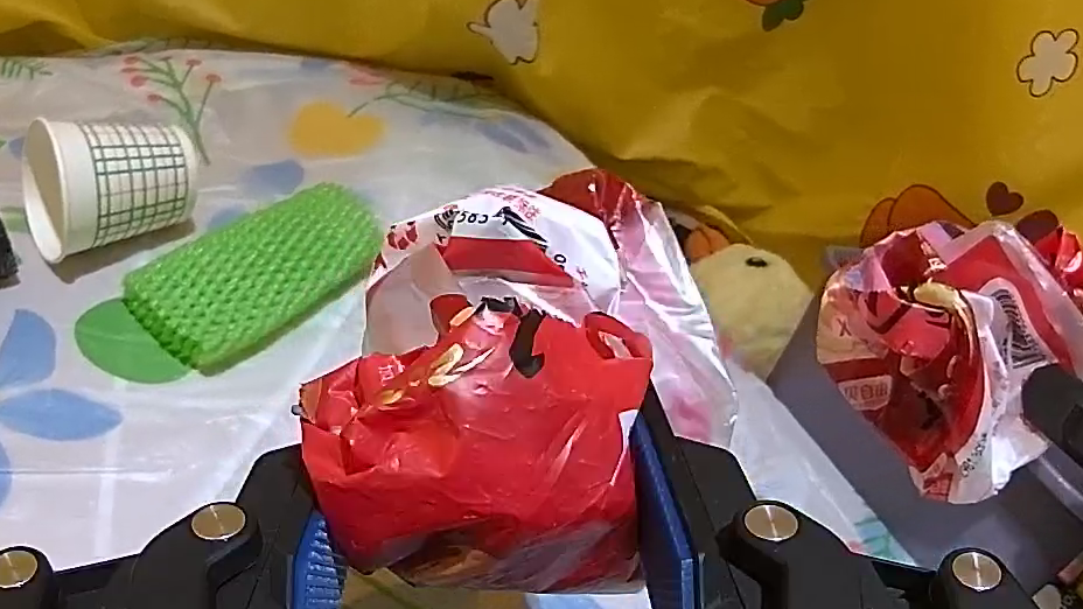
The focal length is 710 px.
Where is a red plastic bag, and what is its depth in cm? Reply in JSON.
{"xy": [475, 461], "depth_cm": 8.5}
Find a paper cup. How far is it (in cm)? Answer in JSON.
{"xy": [98, 182], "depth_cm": 28.2}
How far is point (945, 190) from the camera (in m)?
0.55
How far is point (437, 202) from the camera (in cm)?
42.1
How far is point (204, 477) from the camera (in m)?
0.23
